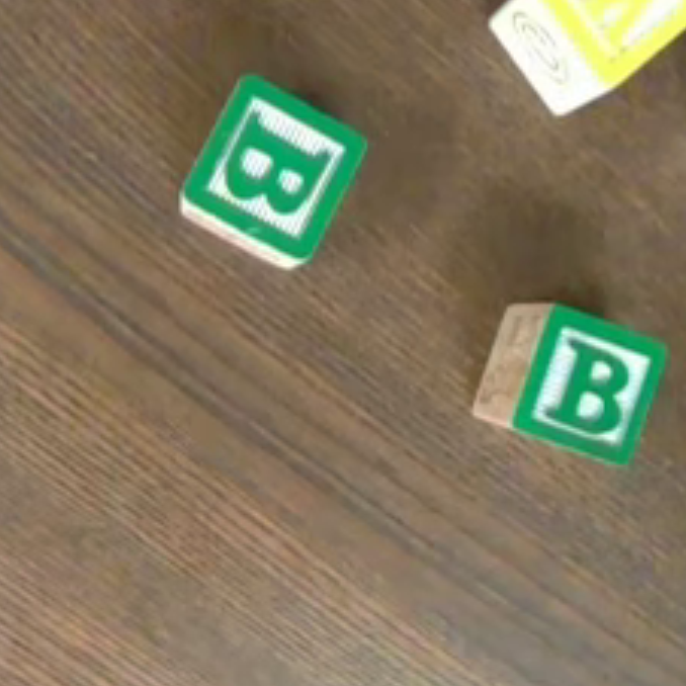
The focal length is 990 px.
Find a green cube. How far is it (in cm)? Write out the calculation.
Location: (283, 153)
Opposite edges: (237, 245), (306, 107)
Span in the image = √((306 - 237)² + (245 - 107)²) = 154 px
True span ≈ 3.2 cm
Depth = focal length × true span / span in the image = 990 × 3.2 / 154 = 20.6 cm
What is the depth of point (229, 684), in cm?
24.2
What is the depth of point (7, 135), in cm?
22.6
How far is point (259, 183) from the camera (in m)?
0.206
